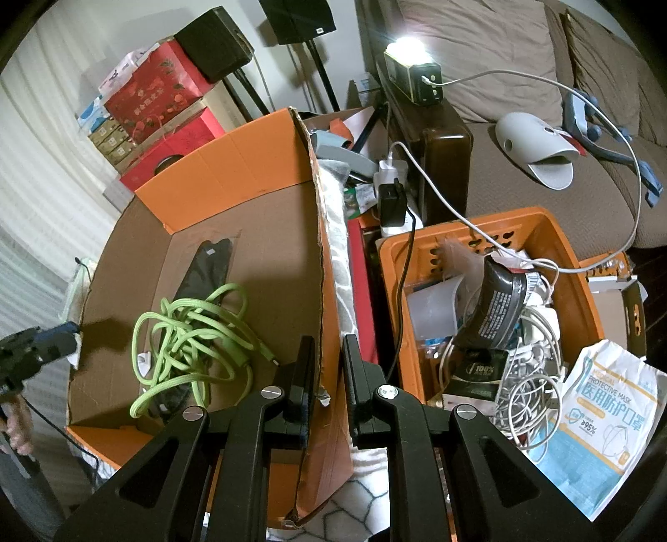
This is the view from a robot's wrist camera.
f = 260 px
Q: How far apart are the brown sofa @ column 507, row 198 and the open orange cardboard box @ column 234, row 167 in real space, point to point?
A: ~47.9 cm.
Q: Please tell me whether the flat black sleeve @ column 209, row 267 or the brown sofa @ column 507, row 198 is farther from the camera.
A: The brown sofa.
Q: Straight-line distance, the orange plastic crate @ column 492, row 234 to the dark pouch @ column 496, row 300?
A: ~11.0 cm.
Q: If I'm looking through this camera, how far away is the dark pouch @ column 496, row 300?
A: ~20.1 cm.
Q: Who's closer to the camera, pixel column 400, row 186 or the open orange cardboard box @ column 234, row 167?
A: The open orange cardboard box @ column 234, row 167.
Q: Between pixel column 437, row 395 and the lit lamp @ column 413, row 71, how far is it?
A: ~45.6 cm.
